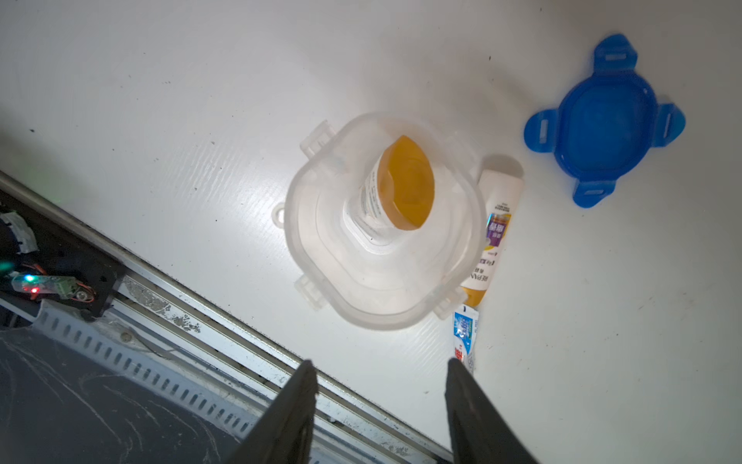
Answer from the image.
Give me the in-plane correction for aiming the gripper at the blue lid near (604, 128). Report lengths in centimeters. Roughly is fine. 20 to the right; 6 up
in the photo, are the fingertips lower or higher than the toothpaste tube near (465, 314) lower
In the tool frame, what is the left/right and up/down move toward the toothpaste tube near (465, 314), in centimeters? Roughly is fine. 9 to the right; 11 down
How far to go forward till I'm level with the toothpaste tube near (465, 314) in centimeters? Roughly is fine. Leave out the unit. 14
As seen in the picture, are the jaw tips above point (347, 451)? yes
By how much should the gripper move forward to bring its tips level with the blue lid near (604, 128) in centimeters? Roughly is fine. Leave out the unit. 18
